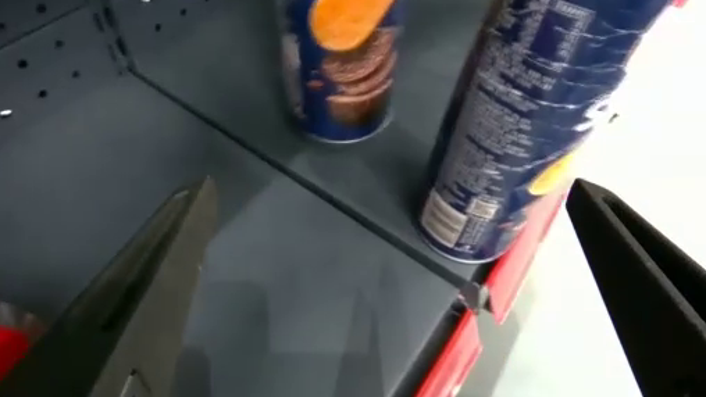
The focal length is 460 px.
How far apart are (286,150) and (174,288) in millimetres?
223

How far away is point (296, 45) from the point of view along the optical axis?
10.26 inches

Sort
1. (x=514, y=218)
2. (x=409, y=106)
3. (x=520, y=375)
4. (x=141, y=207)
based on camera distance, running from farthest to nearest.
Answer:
1. (x=520, y=375)
2. (x=409, y=106)
3. (x=141, y=207)
4. (x=514, y=218)

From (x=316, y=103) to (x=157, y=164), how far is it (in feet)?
0.365

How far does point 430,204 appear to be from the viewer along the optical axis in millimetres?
256

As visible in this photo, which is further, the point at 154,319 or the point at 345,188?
the point at 345,188

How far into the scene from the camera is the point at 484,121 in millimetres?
187

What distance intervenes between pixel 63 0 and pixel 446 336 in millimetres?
309

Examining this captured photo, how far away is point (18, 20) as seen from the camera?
279 mm

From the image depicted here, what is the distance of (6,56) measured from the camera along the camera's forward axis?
282mm

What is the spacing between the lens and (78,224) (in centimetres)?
27.5

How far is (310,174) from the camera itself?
12.09 inches

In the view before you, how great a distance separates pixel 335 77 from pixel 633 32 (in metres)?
0.155

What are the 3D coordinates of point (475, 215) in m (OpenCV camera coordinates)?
(0.062, 0.009, 0.232)

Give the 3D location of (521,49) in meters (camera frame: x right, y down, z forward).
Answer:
(0.057, -0.051, 0.158)

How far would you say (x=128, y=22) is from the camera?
0.332 metres

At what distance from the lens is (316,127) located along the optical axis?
0.301 metres

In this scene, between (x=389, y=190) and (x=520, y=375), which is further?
(x=520, y=375)

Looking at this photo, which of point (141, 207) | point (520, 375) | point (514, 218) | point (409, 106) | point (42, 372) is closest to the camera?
point (42, 372)

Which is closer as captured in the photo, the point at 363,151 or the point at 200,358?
the point at 200,358

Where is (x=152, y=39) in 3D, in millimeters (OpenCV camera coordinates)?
(-150, -119, 353)

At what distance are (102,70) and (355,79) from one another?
0.622 ft

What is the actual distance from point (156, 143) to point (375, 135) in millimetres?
149
